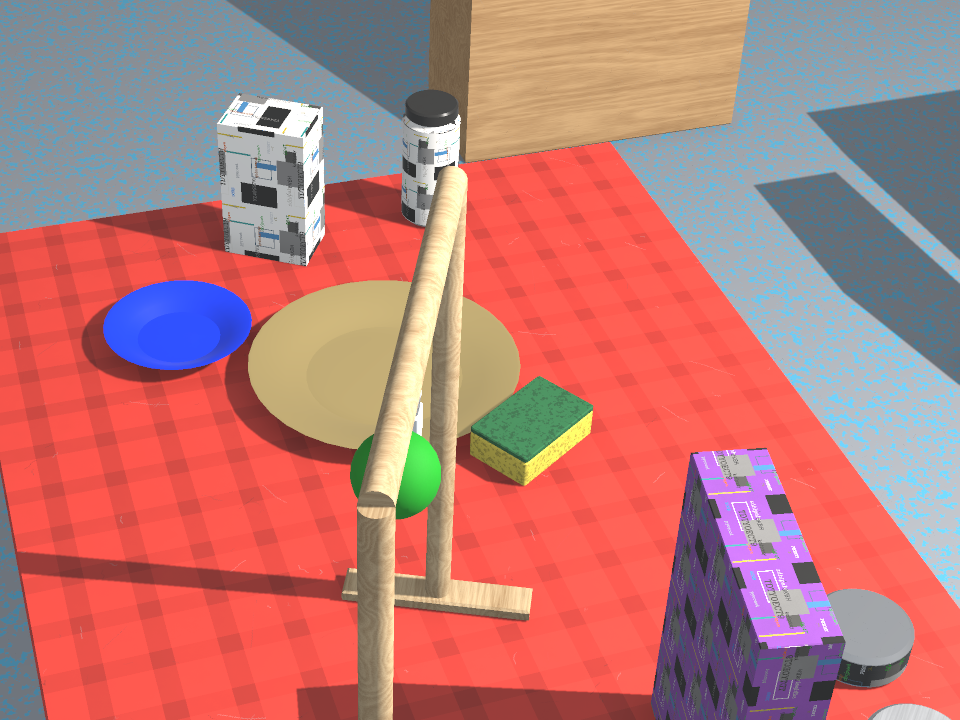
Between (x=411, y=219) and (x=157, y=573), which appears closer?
(x=157, y=573)

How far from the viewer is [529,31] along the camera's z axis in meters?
3.26

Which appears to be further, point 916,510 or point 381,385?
point 916,510

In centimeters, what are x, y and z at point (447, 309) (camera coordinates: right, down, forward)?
(-2.4, -3.7, 124.5)

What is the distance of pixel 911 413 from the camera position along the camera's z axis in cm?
285.0

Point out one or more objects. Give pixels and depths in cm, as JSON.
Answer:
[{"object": "plate", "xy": [350, 356], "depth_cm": 169.9}, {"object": "sponge", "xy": [531, 430], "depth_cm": 157.5}]

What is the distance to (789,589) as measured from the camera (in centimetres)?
110.1

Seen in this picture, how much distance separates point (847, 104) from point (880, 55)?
0.25 m

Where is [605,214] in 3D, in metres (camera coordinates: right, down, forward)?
(0.142, -0.165, 1.924)

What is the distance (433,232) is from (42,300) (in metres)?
0.77

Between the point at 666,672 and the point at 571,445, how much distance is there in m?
0.34

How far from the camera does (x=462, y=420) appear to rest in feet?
5.29

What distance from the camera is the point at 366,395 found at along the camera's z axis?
1653 millimetres

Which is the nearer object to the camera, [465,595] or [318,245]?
[465,595]

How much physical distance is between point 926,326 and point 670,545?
5.467ft

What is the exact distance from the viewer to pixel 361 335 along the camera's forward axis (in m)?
1.73

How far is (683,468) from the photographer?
159.5cm

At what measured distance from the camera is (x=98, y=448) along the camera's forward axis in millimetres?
1584
